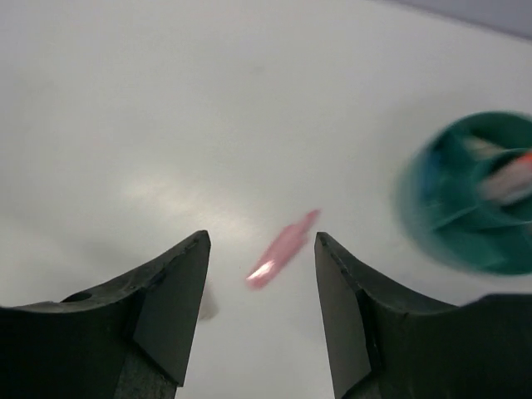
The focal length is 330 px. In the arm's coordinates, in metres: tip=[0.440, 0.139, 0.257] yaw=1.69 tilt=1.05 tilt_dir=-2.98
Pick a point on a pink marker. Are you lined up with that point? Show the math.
Pink marker: pixel (293, 237)
Going straight down, the gripper lands at: (283, 250)
Error right in the image ~ 0.011 m
Error up in the image ~ 0.015 m
Image right, in the arm's axes = (cos(yaw), sin(yaw)) = (cos(1.69), sin(1.69)) = (-0.119, 0.993)
Image up, in the arm's axes = (-sin(yaw), cos(yaw)) = (-0.993, -0.119)
Move = error right * image right + error up * image up = 0.011 * (-0.119, 0.993) + 0.015 * (-0.993, -0.119) = (-0.016, 0.009) m
New position = tip + move = (0.440, 0.139) + (-0.016, 0.009) = (0.424, 0.148) m
Length of the move = sqrt((-0.016)**2 + 0.009**2) = 0.018 m
Lined up (within 0.02 m)? 0.018 < 0.02, so yes
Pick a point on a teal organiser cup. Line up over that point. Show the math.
Teal organiser cup: pixel (462, 229)
Going straight down, the gripper lands at: (283, 250)
Error right in the image ~ 0.172 m
Error up in the image ~ 0.019 m
Image right, in the arm's axes = (cos(yaw), sin(yaw)) = (cos(1.69), sin(1.69)) = (-0.119, 0.993)
Image up, in the arm's axes = (-sin(yaw), cos(yaw)) = (-0.993, -0.119)
Move = error right * image right + error up * image up = 0.172 * (-0.119, 0.993) + 0.019 * (-0.993, -0.119) = (-0.039, 0.169) m
New position = tip + move = (0.440, 0.139) + (-0.039, 0.169) = (0.401, 0.308) m
Length of the move = sqrt((-0.039)**2 + 0.169**2) = 0.173 m
Lined up before moving (within 0.02 m)? 0.173 >= 0.02, so no
